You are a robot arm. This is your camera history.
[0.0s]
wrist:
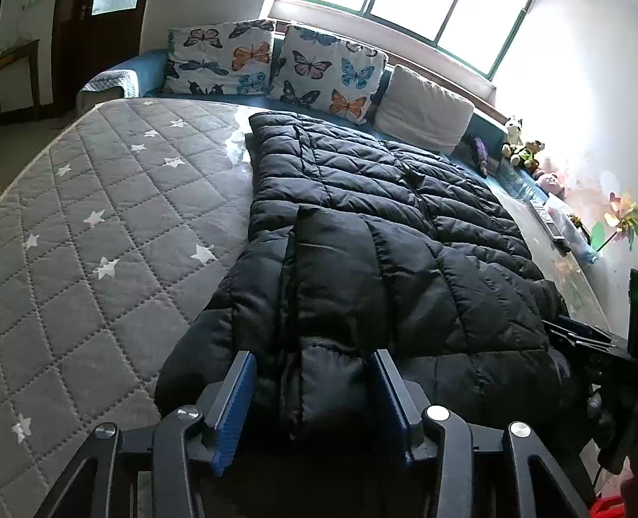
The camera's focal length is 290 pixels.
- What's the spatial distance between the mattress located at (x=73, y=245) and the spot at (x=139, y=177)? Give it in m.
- Around 0.124 m.
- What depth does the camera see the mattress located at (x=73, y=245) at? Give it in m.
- Around 0.216 m.
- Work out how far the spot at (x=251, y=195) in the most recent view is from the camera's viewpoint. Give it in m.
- Around 0.331 m.
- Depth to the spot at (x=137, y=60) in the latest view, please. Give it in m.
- Around 1.070 m.
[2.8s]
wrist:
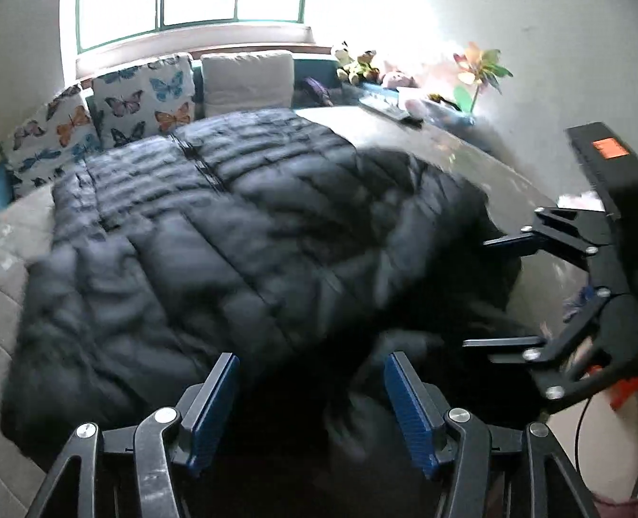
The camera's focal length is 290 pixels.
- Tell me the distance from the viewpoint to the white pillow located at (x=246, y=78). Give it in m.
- Around 1.601 m.
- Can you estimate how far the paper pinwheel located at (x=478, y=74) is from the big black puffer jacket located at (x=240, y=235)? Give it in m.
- Around 1.582 m.
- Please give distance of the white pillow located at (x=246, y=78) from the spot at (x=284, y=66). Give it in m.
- Around 0.293 m.
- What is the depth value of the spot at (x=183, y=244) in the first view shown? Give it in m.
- Around 0.257 m.
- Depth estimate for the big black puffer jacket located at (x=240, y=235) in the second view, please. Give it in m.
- Around 0.171 m.
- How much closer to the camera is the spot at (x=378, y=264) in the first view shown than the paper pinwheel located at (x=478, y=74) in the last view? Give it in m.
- 0.946 m.
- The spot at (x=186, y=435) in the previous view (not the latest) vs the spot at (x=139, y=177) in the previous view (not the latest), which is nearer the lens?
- The spot at (x=186, y=435) in the previous view (not the latest).
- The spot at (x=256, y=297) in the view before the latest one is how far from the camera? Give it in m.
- Around 0.158 m.
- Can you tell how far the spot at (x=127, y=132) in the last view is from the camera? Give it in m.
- Around 1.323 m.
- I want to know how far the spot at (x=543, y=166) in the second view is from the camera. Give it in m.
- Around 1.250 m.
